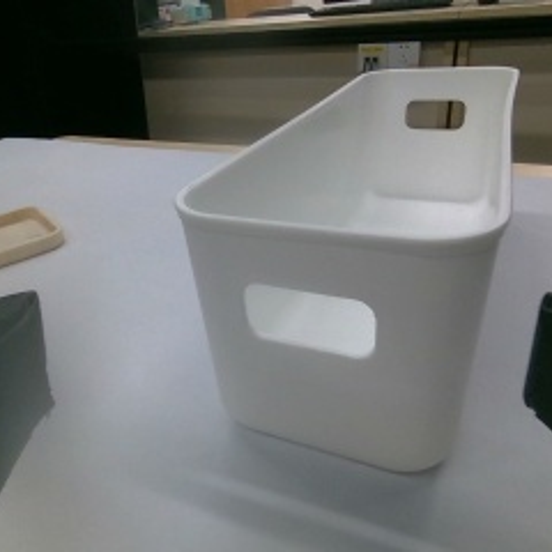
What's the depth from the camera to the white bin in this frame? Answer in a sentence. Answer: The camera sees the white bin at a depth of 13 centimeters.
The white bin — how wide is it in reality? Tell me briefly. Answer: The white bin has a width of 9 centimeters.
